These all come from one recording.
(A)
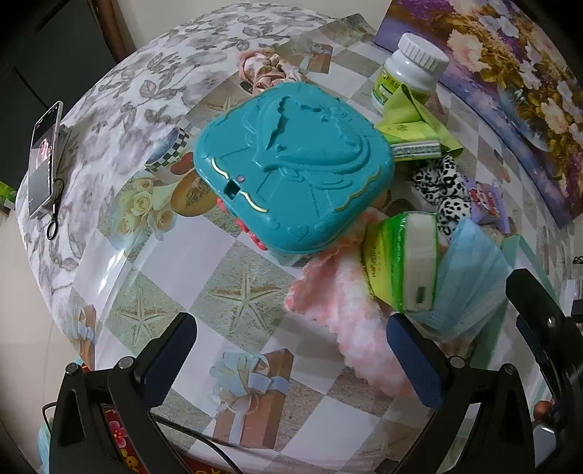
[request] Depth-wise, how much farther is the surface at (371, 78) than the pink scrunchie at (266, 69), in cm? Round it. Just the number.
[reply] 5
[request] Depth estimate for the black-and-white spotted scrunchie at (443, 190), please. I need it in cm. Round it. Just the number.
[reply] 15
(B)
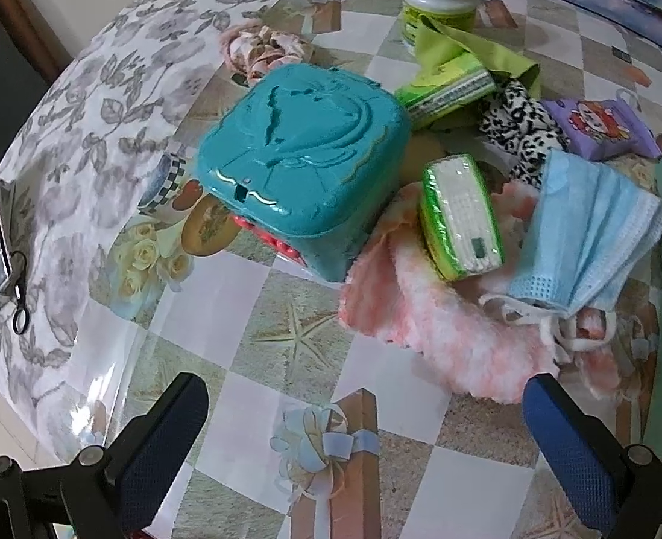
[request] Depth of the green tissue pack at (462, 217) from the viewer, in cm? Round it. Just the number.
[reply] 14
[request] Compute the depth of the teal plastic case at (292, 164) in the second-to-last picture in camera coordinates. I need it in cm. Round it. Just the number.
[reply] 8
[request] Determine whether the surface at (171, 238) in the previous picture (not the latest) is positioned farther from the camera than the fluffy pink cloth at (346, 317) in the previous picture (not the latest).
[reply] Yes.
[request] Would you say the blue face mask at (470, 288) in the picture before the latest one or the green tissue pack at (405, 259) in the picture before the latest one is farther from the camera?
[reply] blue face mask
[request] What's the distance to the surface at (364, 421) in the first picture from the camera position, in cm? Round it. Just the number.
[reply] 14
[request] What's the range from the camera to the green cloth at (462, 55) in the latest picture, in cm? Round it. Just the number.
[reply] 20
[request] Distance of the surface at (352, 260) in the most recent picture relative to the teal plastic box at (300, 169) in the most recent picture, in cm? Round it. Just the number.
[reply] 6
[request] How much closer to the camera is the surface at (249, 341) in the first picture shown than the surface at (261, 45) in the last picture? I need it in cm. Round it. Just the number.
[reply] 11
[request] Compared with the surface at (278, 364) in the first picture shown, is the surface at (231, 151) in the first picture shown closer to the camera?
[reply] Yes.
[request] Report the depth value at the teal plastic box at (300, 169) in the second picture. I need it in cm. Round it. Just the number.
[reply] 14
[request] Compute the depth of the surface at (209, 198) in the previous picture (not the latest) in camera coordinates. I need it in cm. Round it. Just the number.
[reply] 17
